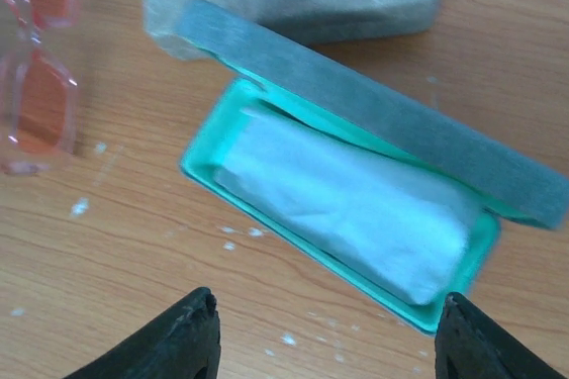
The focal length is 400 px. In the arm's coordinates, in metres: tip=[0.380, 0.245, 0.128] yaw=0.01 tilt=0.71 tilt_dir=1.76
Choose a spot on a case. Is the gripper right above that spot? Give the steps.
Case: pixel (286, 77)
Going straight down, the gripper lands at: (360, 280)
Error right in the picture: about -0.020 m
Error up in the picture: about 0.075 m
Picture right, in the arm's axes = (cos(yaw), sin(yaw)) = (cos(0.01), sin(0.01)) = (1.000, 0.010)
Picture up, in the arm's axes = (-sin(yaw), cos(yaw)) = (-0.010, 1.000)
Move = error right * picture right + error up * picture up = -0.020 * (1.000, 0.010) + 0.075 * (-0.010, 1.000) = (-0.021, 0.075) m
Target = tip + move = (0.380, 0.245) + (-0.021, 0.075) = (0.359, 0.320) m
Length of the move = sqrt((-0.021)^2 + 0.075^2) = 0.078 m
Lined up (within 0.02 m)? 0.078 >= 0.02, so no
